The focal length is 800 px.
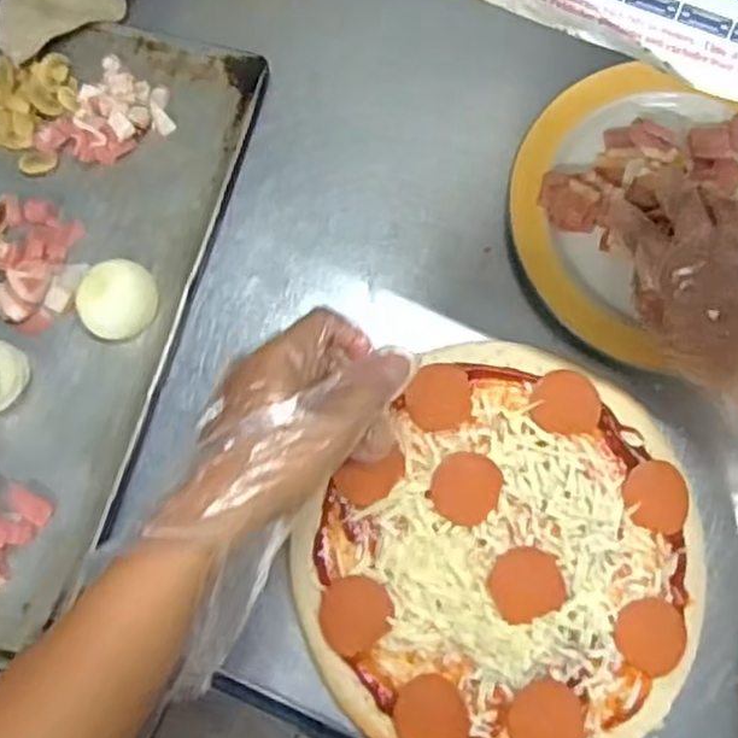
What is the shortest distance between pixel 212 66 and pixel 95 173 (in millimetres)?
121

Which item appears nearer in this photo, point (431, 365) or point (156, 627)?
point (156, 627)

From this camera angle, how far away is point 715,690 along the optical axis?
0.519 m

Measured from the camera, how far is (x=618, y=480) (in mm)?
526

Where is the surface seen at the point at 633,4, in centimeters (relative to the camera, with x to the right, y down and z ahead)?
(9.0, -12.5, 25.4)

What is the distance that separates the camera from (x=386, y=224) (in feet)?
1.952

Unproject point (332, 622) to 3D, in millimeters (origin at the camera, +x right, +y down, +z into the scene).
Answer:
(-21, 154, 523)

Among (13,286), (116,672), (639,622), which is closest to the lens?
(116,672)

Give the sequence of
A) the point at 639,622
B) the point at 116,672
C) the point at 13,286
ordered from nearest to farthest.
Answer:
the point at 116,672
the point at 639,622
the point at 13,286

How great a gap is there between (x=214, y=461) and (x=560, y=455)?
0.238 m

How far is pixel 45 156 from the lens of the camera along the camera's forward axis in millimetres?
619

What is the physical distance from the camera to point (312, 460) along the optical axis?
1.323ft

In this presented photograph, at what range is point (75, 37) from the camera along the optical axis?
0.630 metres

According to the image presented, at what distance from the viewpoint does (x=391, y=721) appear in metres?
0.518

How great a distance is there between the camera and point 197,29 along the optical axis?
2.077ft

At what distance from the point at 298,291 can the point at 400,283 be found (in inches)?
2.93

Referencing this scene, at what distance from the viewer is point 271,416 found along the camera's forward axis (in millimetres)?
400

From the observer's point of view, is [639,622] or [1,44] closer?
[639,622]

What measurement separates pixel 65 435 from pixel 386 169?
0.965ft

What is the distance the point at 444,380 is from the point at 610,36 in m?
0.312

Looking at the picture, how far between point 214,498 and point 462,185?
323 millimetres

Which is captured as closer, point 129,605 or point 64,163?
point 129,605

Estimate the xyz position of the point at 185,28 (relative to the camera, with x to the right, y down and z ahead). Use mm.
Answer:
(-149, -276, 636)
